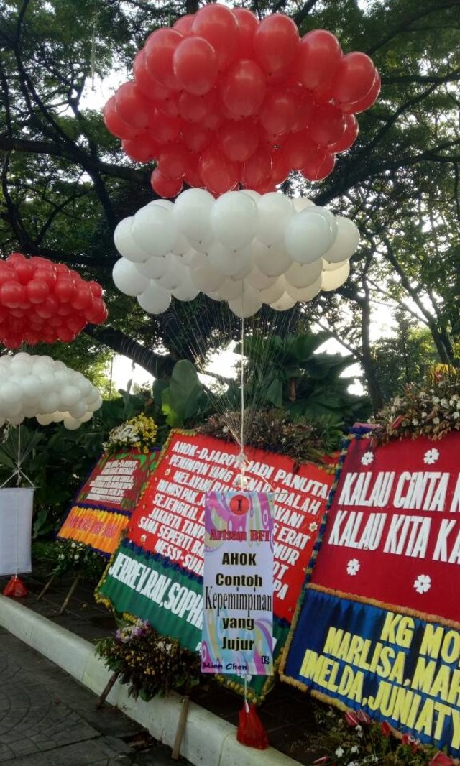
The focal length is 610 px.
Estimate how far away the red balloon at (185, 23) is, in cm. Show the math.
Edge pixels: (193, 14), (181, 34)
True size ≈ 15.4 cm
Size in the image = √((193 − 181)² + (34 − 14)²) = 23 px
Distance from the camera = focal length × true size / size in the image = 610 × 15.4 / 23 = 408.4 cm
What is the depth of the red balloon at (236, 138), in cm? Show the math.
Edge pixels: (239, 120), (239, 163)
True size ≈ 29.4 cm
Size in the image = 163 − 120 = 43 px
Distance from the camera = focal length × true size / size in the image = 610 × 29.4 / 43 = 417.1 cm
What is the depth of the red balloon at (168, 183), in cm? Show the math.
Edge pixels: (150, 177), (181, 191)
True size ≈ 27.4 cm
Size in the image = √((181 − 150)² + (191 − 177)²) = 34 px
Distance from the camera = focal length × true size / size in the image = 610 × 27.4 / 34 = 491.6 cm
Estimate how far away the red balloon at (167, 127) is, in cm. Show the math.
Edge pixels: (160, 110), (160, 145)
True size ≈ 24.8 cm
Size in the image = 145 − 110 = 35 px
Distance from the camera = focal length × true size / size in the image = 610 × 24.8 / 35 = 432.2 cm
